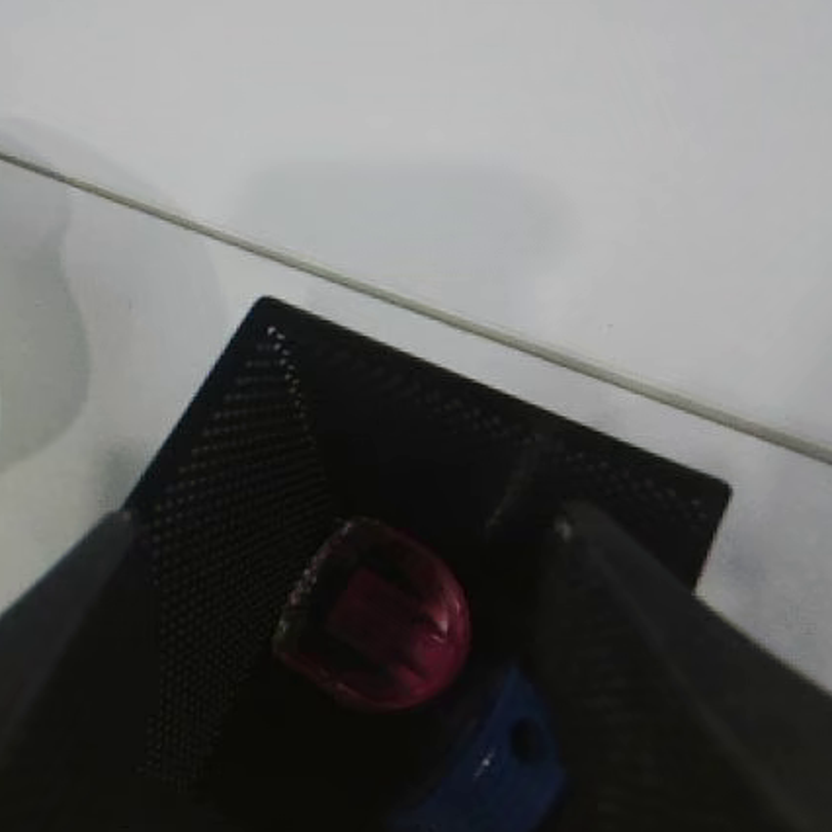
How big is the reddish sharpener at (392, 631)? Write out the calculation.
Physical span ≈ 4.0 cm
Opposite edges: (305, 573), (458, 675)
Apparent span = √((458 - 305)² + (675 - 573)²) = 184 px
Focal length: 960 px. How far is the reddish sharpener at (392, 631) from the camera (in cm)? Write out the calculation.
Distance from the camera = focal length × physical span / apparent span = 960 × 4.0 / 184 = 20.9 cm
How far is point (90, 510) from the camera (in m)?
0.25
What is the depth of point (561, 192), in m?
0.28
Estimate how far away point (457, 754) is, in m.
0.19
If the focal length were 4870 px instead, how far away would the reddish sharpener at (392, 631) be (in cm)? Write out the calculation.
Distance from the camera = focal length × physical span / apparent span = 4870 × 4.0 / 184 = 105.9 cm
